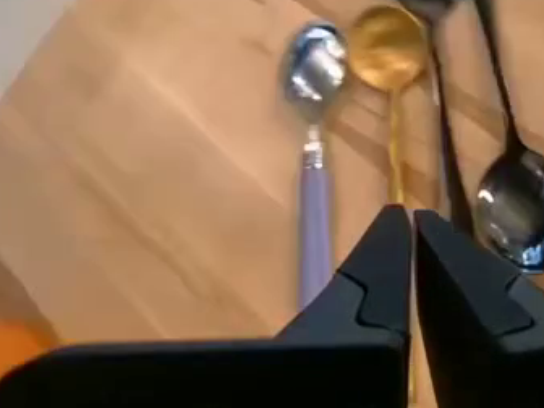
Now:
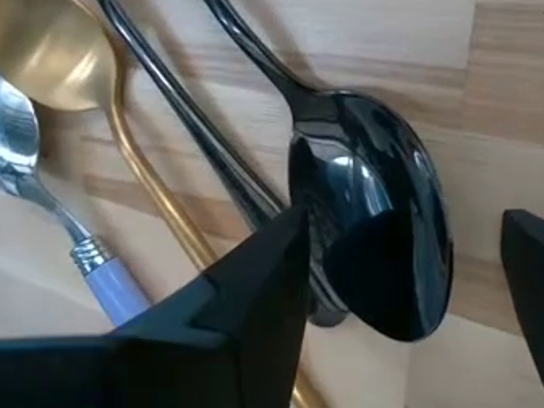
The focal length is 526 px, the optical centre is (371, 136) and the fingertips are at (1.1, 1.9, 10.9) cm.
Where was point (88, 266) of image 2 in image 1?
[309, 166]
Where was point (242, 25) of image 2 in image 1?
[504, 97]
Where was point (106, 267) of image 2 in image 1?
[319, 172]
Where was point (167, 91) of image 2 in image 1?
[437, 105]
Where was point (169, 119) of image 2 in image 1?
[421, 117]
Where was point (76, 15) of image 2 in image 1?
[420, 46]
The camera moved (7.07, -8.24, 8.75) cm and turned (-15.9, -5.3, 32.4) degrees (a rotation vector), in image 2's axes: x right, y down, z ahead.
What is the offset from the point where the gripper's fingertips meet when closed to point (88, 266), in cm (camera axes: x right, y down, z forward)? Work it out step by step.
In image 1: (309, 166)
Lens distortion: small
Without the rotation = (309, 166) rotated by (15.9, 5.3, -32.4) degrees = (340, 42)
Shift in x = 340 − 88 = 252 px
Pixels from centre = 340 − 371 = -31 px
Depth = (focal length × move right − pixels from centre × move ahead) ÷ shift = (526 × 7.07 − (-31) × 8.75) ÷ 252 = (3718.82 − (-271.25)) ÷ 252 = 3990.07 ÷ 252 = 15.8 cm
Right of the camera = (x − centre x) × depth ÷ focal length = (88 − 371) × 15.8 ÷ 526 = -8.5 cm
Down from the camera = (y − centre y) × depth ÷ focal length = (266 − 136) × 15.8 ÷ 526 = 3.9 cm
Offset = (right, down, depth) − fingertips = (-8.5, 3.9, 15.8) − (1.1, 1.9, 10.9) = (-9.6, 2.0, 4.9) cm
Between the fingers? no
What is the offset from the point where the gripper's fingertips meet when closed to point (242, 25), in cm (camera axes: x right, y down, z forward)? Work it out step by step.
In image 1: (504, 97)
Lens distortion: small
Without the rotation = (504, 97) rotated by (15.9, 5.3, -32.4) degrees = (478, -141)
Shift in x = 478 − 242 = 236 px
Pixels from centre = 478 − 371 = 107 px
Depth = (focal length × move right − pixels from centre × move ahead) ÷ shift = (526 × 7.07 − 107 × 8.75) ÷ 236 = (3718.82 − 936.25) ÷ 236 = 2782.57 ÷ 236 = 11.8 cm
Right of the camera = (x − centre x) × depth ÷ focal length = (242 − 371) × 11.8 ÷ 526 = -2.9 cm
Down from the camera = (y − centre y) × depth ÷ focal length = (25 − 136) × 11.8 ÷ 526 = -2.5 cm
Offset = (right, down, depth) − fingertips = (-2.9, -2.5, 11.8) − (1.1, 1.9, 10.9) = (-4.0, -4.4, 0.9) cm
Between the fingers? no
